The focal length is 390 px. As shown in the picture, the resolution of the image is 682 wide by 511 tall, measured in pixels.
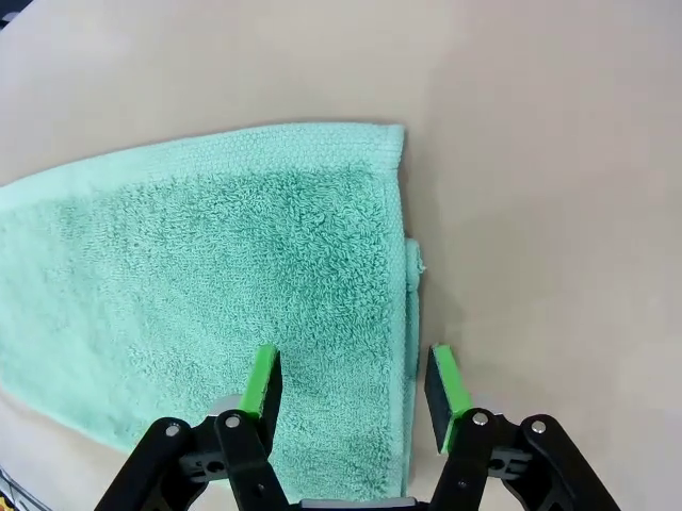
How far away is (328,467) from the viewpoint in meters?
0.18

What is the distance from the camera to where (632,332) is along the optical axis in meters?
0.13

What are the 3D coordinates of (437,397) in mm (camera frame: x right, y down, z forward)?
(31, 44, 120)

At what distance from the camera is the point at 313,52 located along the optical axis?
0.406 feet

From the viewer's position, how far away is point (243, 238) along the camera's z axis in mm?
152

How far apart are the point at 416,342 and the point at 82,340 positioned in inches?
7.99

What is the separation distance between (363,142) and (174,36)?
0.313 feet

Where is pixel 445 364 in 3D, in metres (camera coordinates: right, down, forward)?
(0.034, 0.033, 0.123)

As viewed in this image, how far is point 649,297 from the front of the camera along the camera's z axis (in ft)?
0.39

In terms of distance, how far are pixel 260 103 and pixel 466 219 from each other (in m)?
0.09

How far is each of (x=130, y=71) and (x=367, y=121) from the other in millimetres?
113

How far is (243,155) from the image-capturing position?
142 millimetres

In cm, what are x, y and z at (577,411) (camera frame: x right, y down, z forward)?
(10.5, 6.6, 14.2)

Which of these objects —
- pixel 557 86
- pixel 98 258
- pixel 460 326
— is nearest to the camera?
pixel 557 86

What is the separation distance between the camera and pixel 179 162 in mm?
149

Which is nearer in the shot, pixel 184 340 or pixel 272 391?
pixel 272 391

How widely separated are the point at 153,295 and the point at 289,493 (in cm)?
13.6

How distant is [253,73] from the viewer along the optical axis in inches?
5.17

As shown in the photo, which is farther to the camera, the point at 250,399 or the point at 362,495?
the point at 362,495

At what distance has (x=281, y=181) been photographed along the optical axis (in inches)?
5.57

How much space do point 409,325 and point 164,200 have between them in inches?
4.58

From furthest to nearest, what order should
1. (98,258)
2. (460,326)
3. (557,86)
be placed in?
(98,258)
(460,326)
(557,86)

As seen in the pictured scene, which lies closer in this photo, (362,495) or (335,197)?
(335,197)
